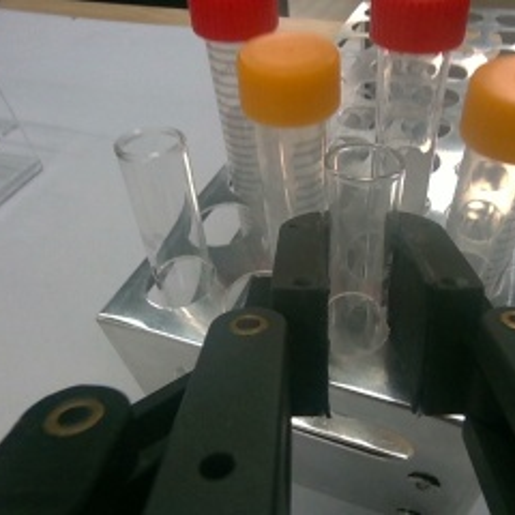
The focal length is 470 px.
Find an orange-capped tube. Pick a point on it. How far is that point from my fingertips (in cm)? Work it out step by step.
Where the fingertips would meet: at (360, 284), depth ~ 11.2 cm
Orange-capped tube: at (288, 59), depth ~ 8.9 cm
Forward = object depth - fingertip depth = 8.9 - 11.2 = -2.3 cm
Right of the fingertips ~ -1.6 cm
Down from the fingertips ~ -4.5 cm
Total distance = sqrt(forward**2 + right**2 + down**2) = sqrt((-2.3)**2 + (-1.6)**2 + (-4.5)**2) = 5.3 cm
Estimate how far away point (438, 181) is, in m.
0.15
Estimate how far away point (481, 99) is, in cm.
8.0
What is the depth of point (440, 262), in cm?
8.4
